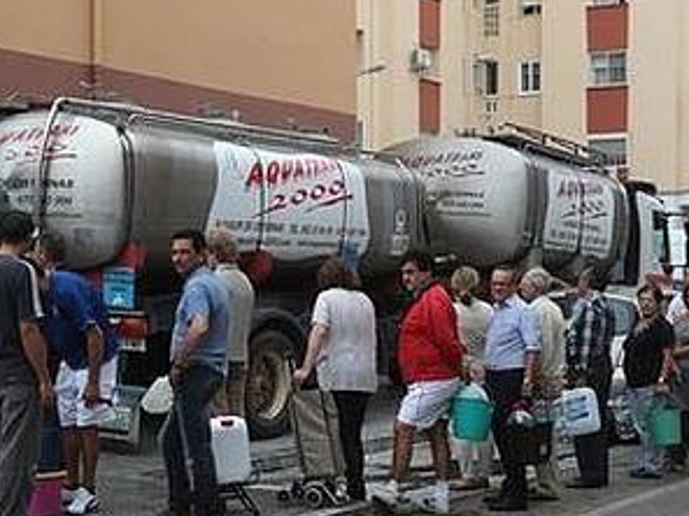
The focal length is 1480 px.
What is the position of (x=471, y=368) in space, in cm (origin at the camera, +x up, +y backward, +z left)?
(-77, -1036, -89)

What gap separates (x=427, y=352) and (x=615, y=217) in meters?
10.2

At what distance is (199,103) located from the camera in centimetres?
1781

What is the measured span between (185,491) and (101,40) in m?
8.11

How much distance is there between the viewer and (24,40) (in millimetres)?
15072

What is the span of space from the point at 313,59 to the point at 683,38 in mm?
27534

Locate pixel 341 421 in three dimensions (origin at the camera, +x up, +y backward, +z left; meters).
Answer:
(-1.09, -9.85, 0.02)

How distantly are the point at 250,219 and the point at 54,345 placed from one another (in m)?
3.91

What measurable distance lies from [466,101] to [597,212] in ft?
88.9

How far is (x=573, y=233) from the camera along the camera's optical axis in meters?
18.1

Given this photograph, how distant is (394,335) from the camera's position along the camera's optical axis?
1529 cm

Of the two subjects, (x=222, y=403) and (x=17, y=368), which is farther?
(x=222, y=403)

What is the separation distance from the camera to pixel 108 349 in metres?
10.1

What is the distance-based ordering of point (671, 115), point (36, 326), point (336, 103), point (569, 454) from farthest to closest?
point (671, 115), point (336, 103), point (569, 454), point (36, 326)

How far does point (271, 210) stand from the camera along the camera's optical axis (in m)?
13.3

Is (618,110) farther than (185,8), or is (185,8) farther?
(618,110)

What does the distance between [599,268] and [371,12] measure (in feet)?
55.1

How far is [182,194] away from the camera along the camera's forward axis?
40.2 feet

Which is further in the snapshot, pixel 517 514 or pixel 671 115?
pixel 671 115

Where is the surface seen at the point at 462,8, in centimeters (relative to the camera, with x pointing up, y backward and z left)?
(738, -4354, -347)

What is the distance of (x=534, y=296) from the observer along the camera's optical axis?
11060 millimetres

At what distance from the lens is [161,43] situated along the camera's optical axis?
17161 millimetres

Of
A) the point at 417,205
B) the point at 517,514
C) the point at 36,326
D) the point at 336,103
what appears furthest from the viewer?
the point at 336,103
